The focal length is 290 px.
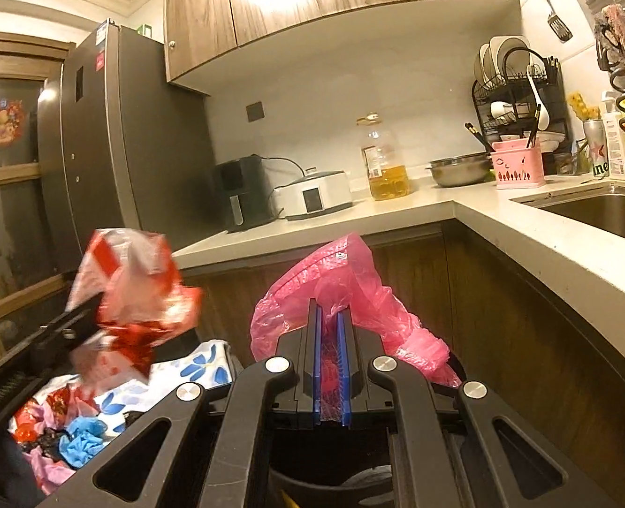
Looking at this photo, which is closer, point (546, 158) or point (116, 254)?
point (116, 254)

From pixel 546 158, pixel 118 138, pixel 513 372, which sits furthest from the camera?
pixel 118 138

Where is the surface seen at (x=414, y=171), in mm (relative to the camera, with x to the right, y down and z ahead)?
(456, -366, 1204)

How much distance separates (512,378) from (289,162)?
3.992 feet

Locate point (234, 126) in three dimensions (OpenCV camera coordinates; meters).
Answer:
(-0.403, -0.640, 1.338)

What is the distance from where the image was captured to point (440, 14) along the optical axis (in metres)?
0.790

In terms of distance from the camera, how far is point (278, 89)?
1.239m

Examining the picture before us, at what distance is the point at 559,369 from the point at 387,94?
1250 millimetres

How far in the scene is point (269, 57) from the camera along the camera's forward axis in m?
1.055

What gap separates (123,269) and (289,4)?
1.149 metres

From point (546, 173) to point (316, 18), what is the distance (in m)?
0.989

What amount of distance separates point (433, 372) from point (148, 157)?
1.141 meters

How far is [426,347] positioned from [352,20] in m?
1.184

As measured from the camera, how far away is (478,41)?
93.2cm

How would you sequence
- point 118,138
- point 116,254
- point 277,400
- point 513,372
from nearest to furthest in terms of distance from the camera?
point 277,400 < point 116,254 < point 513,372 < point 118,138

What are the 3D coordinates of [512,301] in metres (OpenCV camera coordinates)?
(0.347, 0.088, 0.414)

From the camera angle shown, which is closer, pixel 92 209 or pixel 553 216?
pixel 553 216

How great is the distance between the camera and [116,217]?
0.813m

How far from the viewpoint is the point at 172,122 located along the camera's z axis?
1.068 meters

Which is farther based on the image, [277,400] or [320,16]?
[320,16]

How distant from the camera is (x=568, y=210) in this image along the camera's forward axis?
47.3 centimetres

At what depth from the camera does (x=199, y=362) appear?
1.721 feet

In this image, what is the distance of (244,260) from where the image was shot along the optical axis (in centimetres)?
88.8
